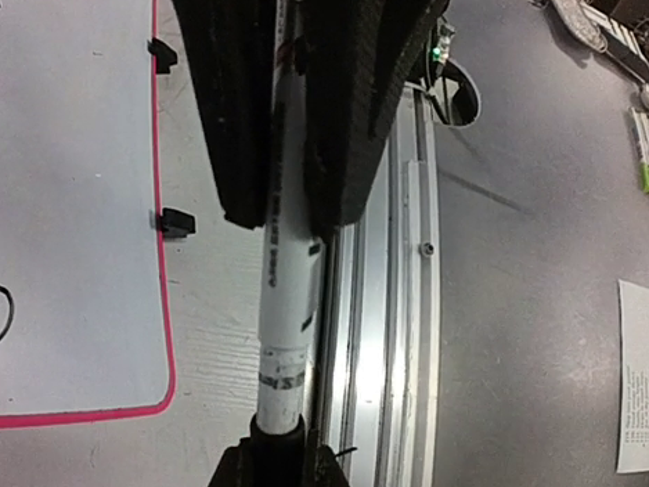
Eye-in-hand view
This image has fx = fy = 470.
Prompt: Of the spot at pixel (374, 412) and the black cap at (274, 480), which sits deeper in the scene? Reply in plain English.
Response: The farther one is the spot at pixel (374, 412).

Prompt: What distance separates the spot at pixel (15, 115) from the camera? Reply in plain English.
Response: The spot at pixel (15, 115) sits about 20.4 cm away.

Prompt: Tell me how far into the scene the spot at pixel (515, 141) sits, measured from the camera. Reply in plain English.
Response: 49.2 cm, roughly.

Prompt: How far is it from the spot at pixel (374, 412) over to the black cap at (274, 480)? Reply in plain English.
Response: My estimate is 27.4 cm.

Prompt: how far is it the spot at pixel (15, 115) to the spot at pixel (144, 397)
Reply in plain English.
Response: Just about 17.6 cm.

Prompt: Could you estimate how far the spot at pixel (455, 94) is from the camera? Reply in plain English.
Response: The camera is 47.4 cm from the spot at pixel (455, 94).

Prompt: Which object lies further away from the lens, the spot at pixel (144, 397) or the spot at pixel (418, 292)? Reply in plain English.
Response: The spot at pixel (418, 292) lies farther out.

